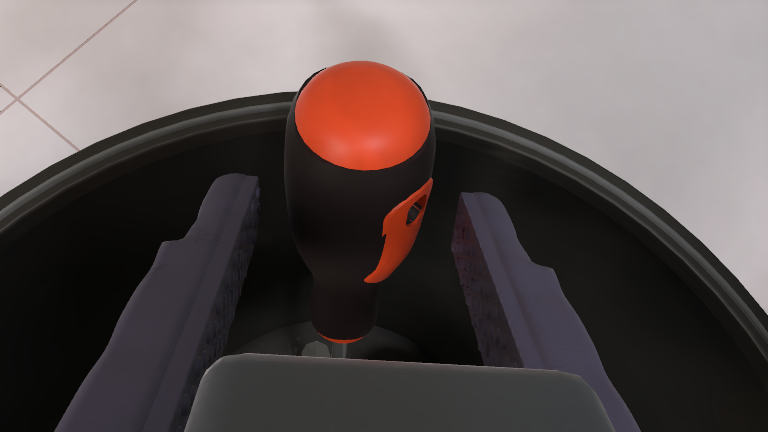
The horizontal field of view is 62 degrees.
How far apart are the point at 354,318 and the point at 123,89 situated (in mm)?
417

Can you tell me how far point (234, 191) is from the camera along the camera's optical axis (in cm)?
15.1

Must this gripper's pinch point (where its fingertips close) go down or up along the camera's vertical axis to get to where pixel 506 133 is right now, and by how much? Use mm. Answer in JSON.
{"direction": "up", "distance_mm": 21}

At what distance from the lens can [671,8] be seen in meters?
0.623

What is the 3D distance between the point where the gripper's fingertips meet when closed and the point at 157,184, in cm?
5.9

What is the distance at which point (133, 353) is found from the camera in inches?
3.78

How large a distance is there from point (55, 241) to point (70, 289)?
0.033m

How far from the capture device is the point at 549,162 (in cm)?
16.9

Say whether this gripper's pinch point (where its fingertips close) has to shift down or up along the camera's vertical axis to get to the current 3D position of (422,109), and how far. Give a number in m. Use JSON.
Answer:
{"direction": "up", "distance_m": 0.022}

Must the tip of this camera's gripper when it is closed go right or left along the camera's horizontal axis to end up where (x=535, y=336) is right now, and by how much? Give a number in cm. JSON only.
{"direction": "right", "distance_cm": 3.3}

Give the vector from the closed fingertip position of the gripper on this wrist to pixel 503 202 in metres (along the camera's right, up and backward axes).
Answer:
(0.045, 0.003, -0.034)

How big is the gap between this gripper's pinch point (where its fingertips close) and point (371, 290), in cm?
3.7

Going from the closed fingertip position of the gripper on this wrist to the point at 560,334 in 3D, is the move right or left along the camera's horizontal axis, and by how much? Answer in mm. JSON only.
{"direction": "right", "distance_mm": 38}

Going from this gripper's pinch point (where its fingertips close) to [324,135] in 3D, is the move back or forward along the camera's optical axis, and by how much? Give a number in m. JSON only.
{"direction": "back", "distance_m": 0.037}

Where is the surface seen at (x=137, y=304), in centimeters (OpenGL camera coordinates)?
(-4.1, -1.5, -10.7)

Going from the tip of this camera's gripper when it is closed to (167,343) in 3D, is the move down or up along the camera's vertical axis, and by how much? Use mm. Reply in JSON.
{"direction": "down", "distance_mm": 21}

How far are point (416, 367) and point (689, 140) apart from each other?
1.964 ft

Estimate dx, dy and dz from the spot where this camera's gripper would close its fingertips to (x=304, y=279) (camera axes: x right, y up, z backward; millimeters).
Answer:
(-36, -35, -174)

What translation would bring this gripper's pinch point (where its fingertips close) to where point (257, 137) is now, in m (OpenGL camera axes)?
(-0.028, 0.021, -0.008)

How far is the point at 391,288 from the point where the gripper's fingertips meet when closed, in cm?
18.9
